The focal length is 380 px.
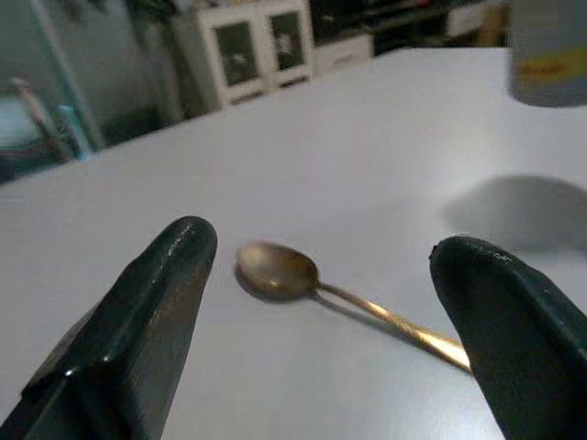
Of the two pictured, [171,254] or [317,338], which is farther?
[317,338]

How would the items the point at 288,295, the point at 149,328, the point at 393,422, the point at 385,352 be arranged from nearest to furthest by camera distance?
the point at 149,328 < the point at 393,422 < the point at 385,352 < the point at 288,295

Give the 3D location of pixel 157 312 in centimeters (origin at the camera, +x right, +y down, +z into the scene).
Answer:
(-2.5, 1.7, 6.6)

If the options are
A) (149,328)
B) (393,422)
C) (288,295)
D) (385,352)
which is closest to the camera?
(149,328)

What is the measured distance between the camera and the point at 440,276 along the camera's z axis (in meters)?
0.097

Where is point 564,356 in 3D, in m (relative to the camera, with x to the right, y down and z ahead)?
(0.043, 0.022, 0.061)

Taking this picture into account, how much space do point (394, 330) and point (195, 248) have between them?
157 millimetres

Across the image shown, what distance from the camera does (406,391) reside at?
0.581 ft

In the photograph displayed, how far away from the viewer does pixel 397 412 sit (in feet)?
0.554

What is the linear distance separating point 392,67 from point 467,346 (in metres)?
0.919

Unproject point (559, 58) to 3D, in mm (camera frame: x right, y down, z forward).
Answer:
(172, -105, 247)

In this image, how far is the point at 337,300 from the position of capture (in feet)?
0.781

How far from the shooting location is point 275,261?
0.277m

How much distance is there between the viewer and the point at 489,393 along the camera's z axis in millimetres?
81

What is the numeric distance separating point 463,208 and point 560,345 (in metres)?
0.270

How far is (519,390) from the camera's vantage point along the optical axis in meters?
0.071

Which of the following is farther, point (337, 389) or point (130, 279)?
point (337, 389)

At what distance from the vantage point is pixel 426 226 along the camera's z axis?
0.297m

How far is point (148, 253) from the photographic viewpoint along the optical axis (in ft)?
0.262

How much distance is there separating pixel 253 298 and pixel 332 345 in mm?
67

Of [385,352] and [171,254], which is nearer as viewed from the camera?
[171,254]

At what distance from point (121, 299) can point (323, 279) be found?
0.657 ft

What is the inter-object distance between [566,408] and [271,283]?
0.207 meters
